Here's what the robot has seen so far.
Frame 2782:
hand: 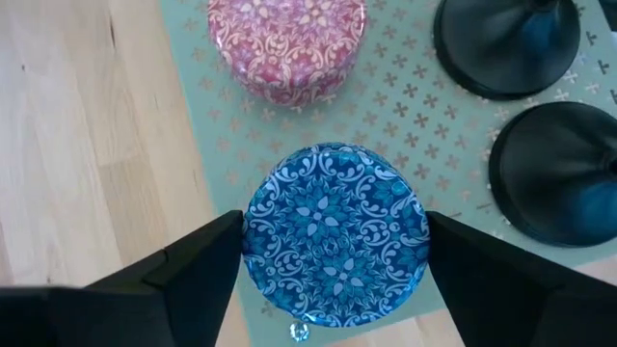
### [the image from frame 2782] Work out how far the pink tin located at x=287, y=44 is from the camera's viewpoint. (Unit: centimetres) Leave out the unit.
11.5

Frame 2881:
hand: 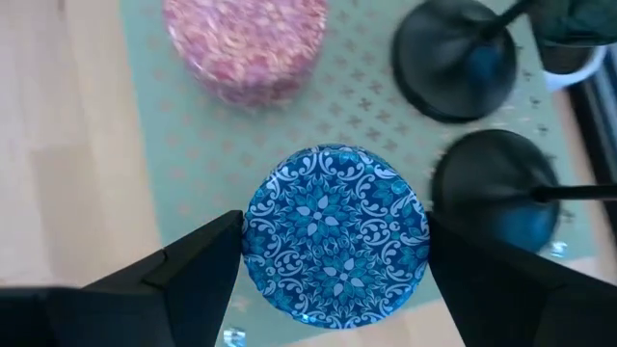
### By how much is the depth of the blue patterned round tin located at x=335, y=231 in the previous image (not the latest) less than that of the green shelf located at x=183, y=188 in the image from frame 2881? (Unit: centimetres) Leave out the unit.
4.3

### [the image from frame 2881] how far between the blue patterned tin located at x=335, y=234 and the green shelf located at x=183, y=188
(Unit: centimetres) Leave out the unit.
7.9

